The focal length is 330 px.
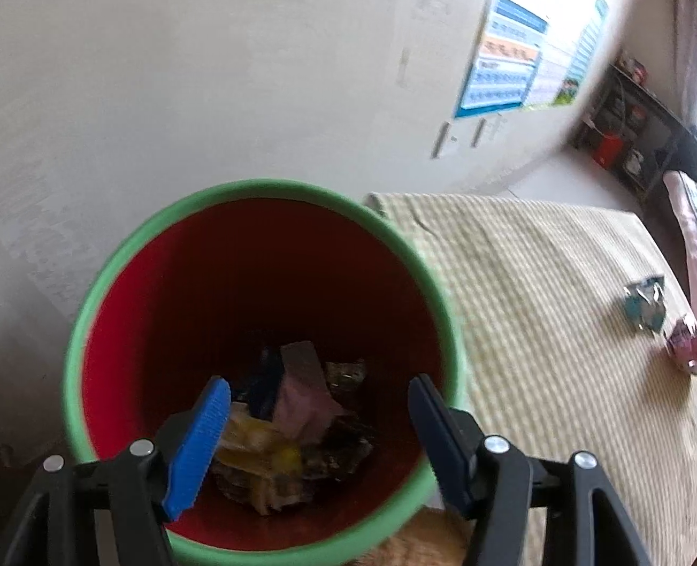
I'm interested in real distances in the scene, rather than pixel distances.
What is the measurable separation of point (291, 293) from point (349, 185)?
0.281m

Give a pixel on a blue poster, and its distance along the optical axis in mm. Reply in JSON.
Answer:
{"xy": [500, 63], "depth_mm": 533}

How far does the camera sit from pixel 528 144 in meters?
1.055

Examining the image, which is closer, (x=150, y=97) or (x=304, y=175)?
(x=150, y=97)

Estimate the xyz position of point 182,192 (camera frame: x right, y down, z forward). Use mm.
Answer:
(-172, -97, 305)

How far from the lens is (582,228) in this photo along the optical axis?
1.126 ft

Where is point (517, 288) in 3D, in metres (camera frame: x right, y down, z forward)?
(0.145, 0.003, 0.256)

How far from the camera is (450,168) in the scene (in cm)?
73.2

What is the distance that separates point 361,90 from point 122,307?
36.6 cm

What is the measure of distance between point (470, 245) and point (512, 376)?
0.396 feet

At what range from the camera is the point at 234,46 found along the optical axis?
0.226 m

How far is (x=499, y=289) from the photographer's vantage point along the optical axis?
9.97 inches

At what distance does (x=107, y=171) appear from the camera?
0.224 meters

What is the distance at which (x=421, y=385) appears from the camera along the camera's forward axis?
101 millimetres

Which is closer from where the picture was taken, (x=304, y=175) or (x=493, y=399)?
(x=493, y=399)

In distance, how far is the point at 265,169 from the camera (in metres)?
0.366

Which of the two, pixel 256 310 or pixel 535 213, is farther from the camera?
pixel 535 213

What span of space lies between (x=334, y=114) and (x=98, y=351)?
1.186 feet

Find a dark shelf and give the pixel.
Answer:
[634,122]

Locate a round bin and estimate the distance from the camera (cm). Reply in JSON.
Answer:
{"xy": [99, 293], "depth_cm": 17.3}
